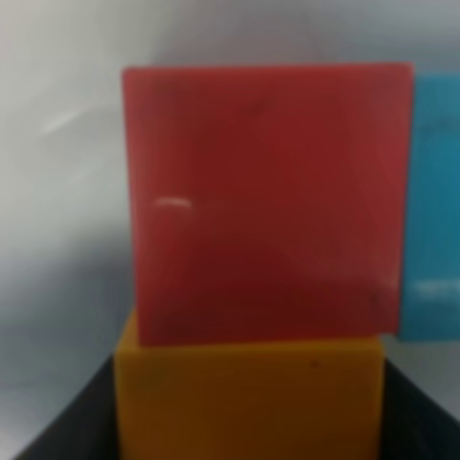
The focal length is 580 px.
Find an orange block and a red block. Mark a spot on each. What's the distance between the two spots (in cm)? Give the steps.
Orange block: pixel (250, 395), depth ≈ 9.2 cm
Red block: pixel (264, 196), depth ≈ 8.7 cm
Offset across the image ≈ 3.1 cm
Depth offset = 9.2 − 8.7 = 0.5 cm
Distance = √(offset across the image² + depth offset²) = √(3.1² + 0.5²) = 3.1 cm
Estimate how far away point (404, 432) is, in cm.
9.0
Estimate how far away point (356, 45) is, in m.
0.118
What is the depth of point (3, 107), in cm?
11.9
